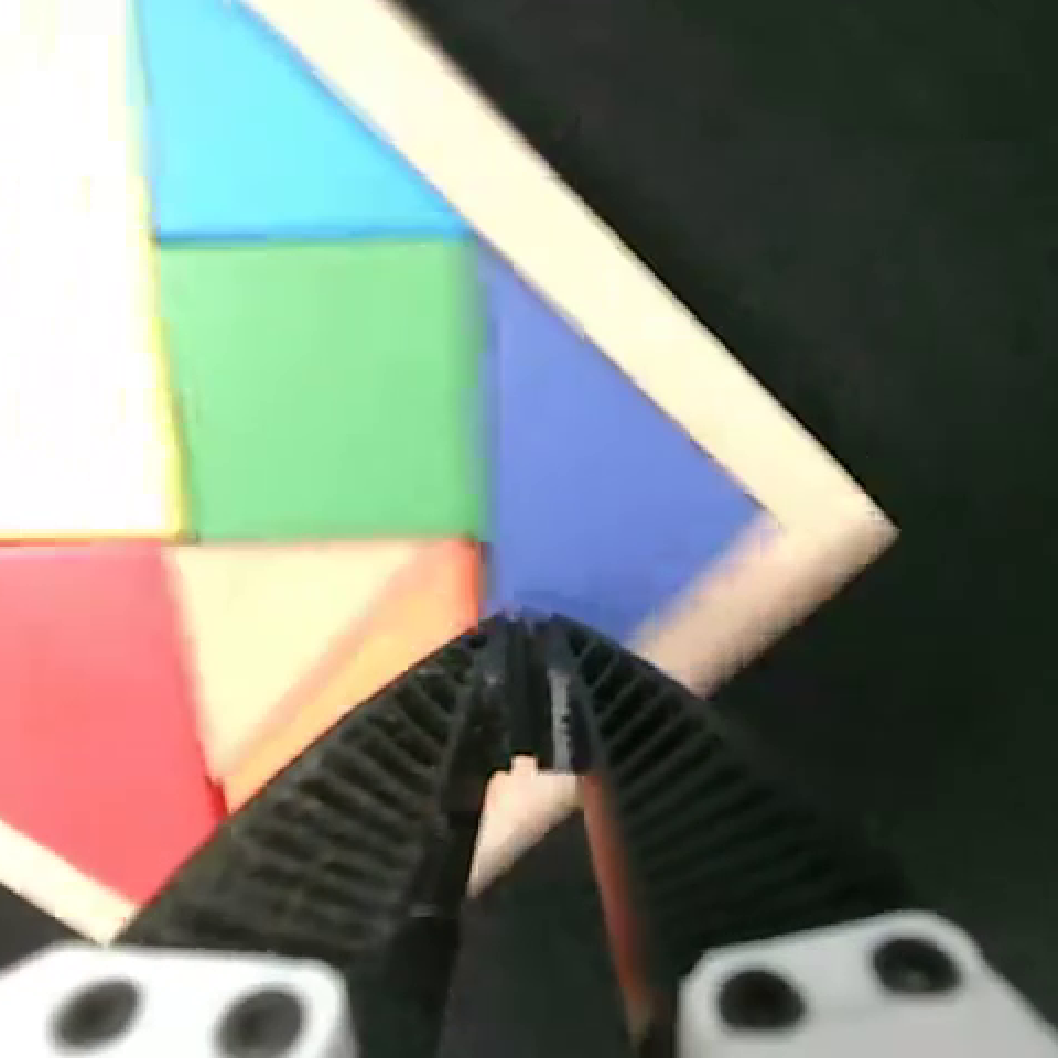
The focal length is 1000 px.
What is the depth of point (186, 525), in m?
0.13
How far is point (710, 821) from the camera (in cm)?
9.5
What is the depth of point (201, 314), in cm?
12.1
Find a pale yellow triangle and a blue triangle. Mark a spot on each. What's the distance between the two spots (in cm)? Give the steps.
Pale yellow triangle: pixel (263, 607), depth ≈ 13.4 cm
Blue triangle: pixel (611, 508), depth ≈ 13.0 cm
Offset across the image ≈ 4.8 cm
Depth offset = 13.4 - 13.0 = 0.4 cm
Straight-line distance = √(offset across the image² + depth offset²) = √(4.8² + 0.4²) = 4.8 cm
